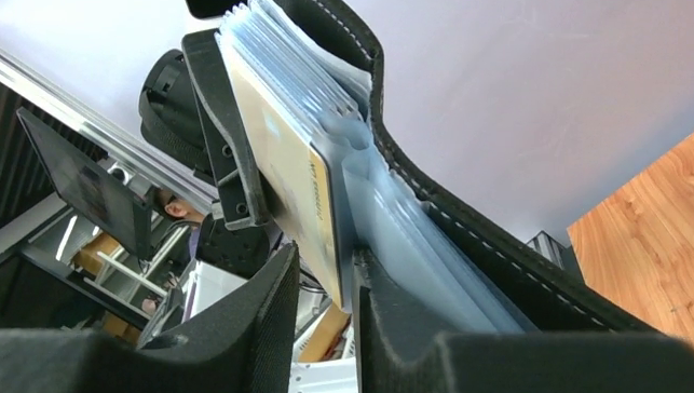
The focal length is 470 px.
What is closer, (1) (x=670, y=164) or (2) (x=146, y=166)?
(1) (x=670, y=164)

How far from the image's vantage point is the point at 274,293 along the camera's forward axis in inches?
4.11

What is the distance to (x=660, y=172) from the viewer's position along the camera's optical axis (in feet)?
1.837

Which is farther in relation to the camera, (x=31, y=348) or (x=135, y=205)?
(x=135, y=205)

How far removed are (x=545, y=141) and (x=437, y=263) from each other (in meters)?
0.579

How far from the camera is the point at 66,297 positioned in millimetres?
4232

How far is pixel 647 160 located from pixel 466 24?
30.0 cm

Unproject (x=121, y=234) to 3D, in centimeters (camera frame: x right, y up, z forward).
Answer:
(-38.2, -6.5, 78.1)

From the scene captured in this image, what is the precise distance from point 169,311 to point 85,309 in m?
4.343

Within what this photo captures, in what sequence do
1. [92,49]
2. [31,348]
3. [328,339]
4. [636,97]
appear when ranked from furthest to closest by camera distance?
[328,339], [92,49], [636,97], [31,348]

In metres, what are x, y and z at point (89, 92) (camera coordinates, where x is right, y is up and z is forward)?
(-0.401, 0.162, 0.716)

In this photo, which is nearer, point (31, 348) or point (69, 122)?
point (31, 348)

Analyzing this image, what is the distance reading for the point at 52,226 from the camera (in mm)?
4199

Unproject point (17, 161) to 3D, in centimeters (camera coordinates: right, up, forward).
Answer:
(-262.2, 27.9, 365.3)

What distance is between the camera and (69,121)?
72.1 cm

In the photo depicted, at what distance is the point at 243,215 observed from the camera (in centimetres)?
23.3

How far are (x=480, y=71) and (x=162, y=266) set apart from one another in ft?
13.914

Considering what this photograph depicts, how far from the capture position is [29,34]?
68.3 cm

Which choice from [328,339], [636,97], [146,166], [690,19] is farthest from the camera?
[328,339]

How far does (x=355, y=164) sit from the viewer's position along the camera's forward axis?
0.125 m

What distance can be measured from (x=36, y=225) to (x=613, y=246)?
4719 mm

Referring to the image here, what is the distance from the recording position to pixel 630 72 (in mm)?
560

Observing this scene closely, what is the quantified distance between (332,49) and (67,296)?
4.925 meters
